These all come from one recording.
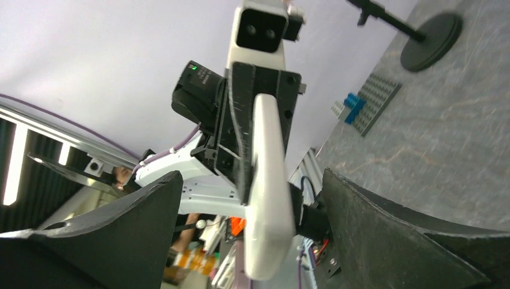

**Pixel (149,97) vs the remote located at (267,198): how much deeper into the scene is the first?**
60.4 cm

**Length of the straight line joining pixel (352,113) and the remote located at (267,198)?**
52.9 cm

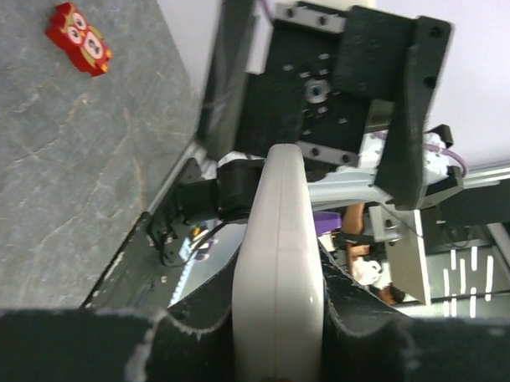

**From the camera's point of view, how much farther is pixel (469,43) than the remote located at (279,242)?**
57.0 cm

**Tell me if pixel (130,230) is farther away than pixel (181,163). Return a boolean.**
false

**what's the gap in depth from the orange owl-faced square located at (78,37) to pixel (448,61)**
26.4 cm

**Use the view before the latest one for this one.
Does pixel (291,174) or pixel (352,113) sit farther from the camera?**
pixel (291,174)

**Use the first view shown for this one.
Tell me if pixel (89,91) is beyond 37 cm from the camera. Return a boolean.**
true

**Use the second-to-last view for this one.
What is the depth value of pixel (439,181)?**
34.7 cm

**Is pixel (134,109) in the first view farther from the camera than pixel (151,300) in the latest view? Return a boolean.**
true

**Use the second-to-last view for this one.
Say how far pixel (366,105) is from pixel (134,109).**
62.4 cm

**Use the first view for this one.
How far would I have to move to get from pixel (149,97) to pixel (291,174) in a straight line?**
49.1 cm

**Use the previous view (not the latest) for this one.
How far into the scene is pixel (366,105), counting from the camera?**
59.0 cm

